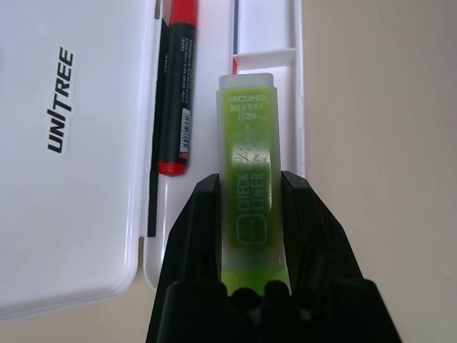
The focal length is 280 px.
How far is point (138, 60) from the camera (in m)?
0.165
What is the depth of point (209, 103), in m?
0.172
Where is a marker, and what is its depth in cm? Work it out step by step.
Location: (175, 132)
Opposite edges: (164, 86), (192, 89)
Size in the image = sqrt((192 - 164)^2 + (89 - 86)^2) = 28 px
Physical size: about 1.6 cm
Depth = focal length * physical size / size in the image = 280 * 1.6 / 28 = 16.0 cm
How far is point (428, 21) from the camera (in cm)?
15.8
